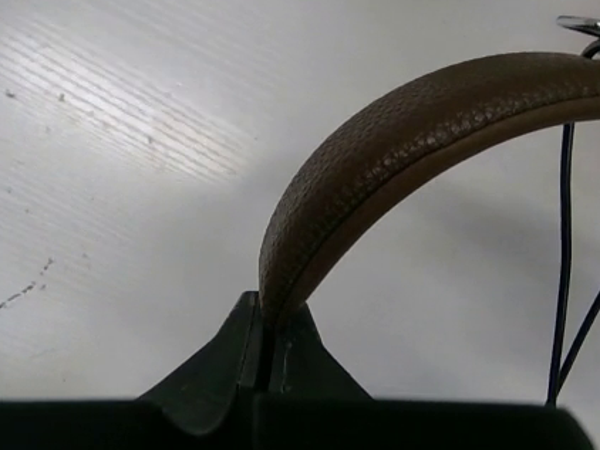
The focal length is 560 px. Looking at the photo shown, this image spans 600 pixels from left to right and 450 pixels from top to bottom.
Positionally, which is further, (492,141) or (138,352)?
(138,352)

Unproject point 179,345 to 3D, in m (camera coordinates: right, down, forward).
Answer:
(-0.069, 0.070, 0.320)

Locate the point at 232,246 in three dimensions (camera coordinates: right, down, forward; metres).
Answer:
(-0.039, 0.012, 0.322)

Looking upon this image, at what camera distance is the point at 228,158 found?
0.32 m

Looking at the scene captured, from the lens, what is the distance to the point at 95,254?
12.16 inches

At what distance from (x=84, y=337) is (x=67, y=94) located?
0.13 meters

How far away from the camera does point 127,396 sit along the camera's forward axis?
31.6 centimetres

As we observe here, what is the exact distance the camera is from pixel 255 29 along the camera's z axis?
317 millimetres

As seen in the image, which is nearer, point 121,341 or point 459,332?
point 121,341

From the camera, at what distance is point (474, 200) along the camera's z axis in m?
0.35

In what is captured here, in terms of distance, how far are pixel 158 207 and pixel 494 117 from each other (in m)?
0.24

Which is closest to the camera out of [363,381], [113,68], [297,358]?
[297,358]

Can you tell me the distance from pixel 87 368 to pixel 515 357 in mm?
264

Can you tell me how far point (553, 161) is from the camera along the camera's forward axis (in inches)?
13.95

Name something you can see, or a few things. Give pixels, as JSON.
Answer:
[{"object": "thin dark cable", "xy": [565, 256]}]

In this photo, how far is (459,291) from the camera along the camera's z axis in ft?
1.14

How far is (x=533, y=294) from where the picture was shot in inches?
14.06

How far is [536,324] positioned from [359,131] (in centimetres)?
29.6
